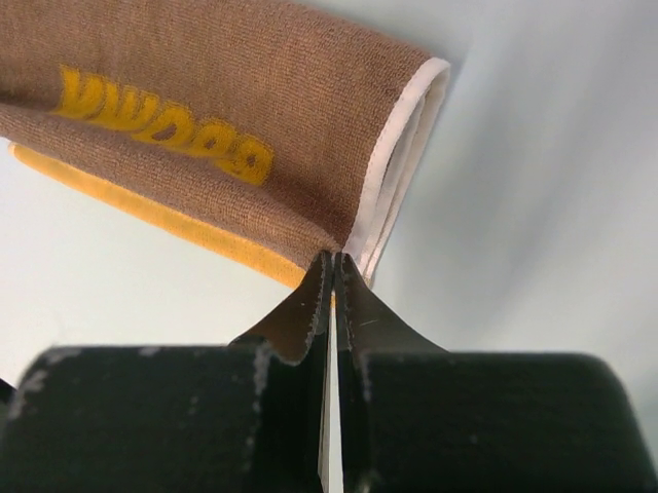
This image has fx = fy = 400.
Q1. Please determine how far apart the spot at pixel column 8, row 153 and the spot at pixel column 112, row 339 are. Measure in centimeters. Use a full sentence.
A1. The spot at pixel column 8, row 153 and the spot at pixel column 112, row 339 are 15.5 centimetres apart.

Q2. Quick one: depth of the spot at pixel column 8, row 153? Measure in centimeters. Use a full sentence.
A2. The photo places the spot at pixel column 8, row 153 at a depth of 29.2 centimetres.

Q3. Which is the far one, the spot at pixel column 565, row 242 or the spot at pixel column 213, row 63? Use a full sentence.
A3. In this photo, of the spot at pixel column 565, row 242 and the spot at pixel column 213, row 63, the more distant one is the spot at pixel column 213, row 63.

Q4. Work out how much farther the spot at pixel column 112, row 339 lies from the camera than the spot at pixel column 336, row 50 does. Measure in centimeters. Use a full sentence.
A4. In this image, the spot at pixel column 112, row 339 is behind the spot at pixel column 336, row 50 by roughly 8.2 centimetres.

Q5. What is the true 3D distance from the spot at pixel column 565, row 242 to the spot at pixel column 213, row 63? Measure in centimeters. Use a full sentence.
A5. The real-world distance between the spot at pixel column 565, row 242 and the spot at pixel column 213, row 63 is approximately 21.0 centimetres.

